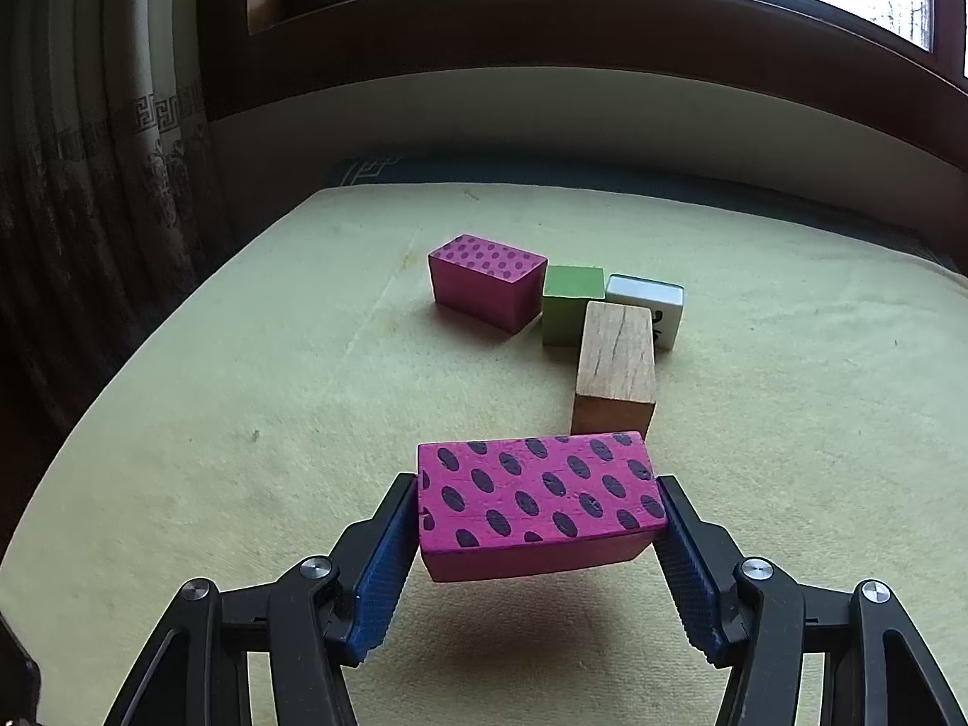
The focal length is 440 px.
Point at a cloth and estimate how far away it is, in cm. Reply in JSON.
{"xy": [842, 407], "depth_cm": 18.0}
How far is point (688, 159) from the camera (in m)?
0.43
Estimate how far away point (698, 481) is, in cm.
15.4
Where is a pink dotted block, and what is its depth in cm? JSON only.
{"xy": [527, 506], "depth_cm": 9.5}
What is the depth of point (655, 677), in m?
0.10
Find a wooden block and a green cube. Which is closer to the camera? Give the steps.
Wooden block: pixel (618, 356), depth ≈ 16.5 cm
Green cube: pixel (570, 285), depth ≈ 20.3 cm
Compare the depths: 16.5 < 20.3
Closer: wooden block
